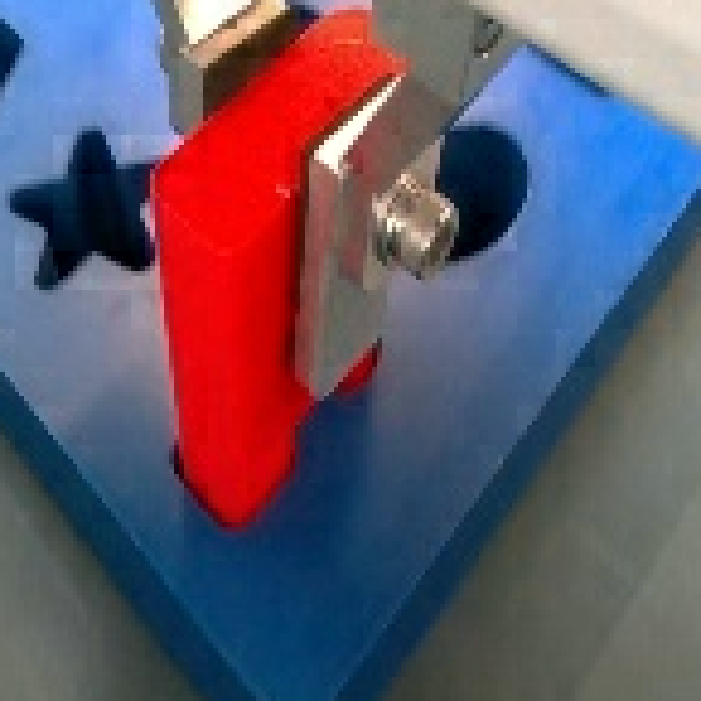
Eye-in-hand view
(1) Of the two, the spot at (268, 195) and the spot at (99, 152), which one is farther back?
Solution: The spot at (99, 152).
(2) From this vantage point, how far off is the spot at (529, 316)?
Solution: 19.7 cm.
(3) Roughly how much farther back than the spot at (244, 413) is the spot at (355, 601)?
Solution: 2.2 cm.
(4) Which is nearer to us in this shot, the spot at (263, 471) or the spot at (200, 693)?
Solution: The spot at (263, 471).
